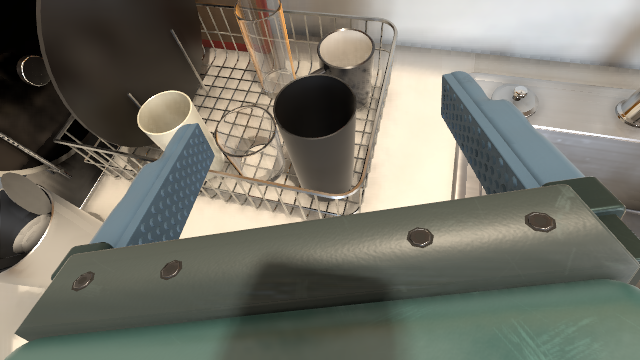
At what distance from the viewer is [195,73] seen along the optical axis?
0.526m

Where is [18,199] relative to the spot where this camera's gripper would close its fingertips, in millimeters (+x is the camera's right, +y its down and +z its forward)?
(-277, 47, 146)

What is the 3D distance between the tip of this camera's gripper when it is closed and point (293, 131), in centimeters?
25.5

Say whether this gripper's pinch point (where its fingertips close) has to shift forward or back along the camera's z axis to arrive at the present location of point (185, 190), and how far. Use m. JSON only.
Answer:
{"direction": "back", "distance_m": 0.018}

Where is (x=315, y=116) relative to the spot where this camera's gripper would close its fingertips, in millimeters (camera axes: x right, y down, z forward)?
(-5, -51, 256)

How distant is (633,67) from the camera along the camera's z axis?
1.693 feet

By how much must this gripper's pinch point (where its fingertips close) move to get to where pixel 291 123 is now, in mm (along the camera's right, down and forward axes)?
(-34, -40, 238)

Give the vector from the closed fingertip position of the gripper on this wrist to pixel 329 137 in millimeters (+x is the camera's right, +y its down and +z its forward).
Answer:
(10, -12, 160)

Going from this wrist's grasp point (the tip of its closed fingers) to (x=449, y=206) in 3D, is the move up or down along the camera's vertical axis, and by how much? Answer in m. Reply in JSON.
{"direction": "down", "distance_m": 0.034}

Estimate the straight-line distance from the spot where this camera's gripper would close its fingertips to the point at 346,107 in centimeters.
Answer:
22.6

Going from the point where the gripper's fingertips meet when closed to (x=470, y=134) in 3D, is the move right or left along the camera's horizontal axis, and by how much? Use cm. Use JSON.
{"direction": "right", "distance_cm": 5.4}

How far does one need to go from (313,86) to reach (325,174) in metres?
0.101

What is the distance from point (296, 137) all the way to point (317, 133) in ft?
0.418

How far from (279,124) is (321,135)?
0.420 ft

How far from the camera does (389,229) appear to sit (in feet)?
0.205

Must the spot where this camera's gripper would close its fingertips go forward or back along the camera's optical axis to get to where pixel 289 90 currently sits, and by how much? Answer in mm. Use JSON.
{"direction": "forward", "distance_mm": 201}

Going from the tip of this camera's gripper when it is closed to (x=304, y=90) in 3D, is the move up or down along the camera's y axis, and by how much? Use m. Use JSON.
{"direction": "up", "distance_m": 0.073}

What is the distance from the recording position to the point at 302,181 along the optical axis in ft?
1.365

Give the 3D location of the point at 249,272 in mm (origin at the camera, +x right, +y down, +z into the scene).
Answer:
(-14, 18, 62)

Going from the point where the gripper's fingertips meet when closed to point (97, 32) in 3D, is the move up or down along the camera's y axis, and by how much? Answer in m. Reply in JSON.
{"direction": "up", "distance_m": 0.131}
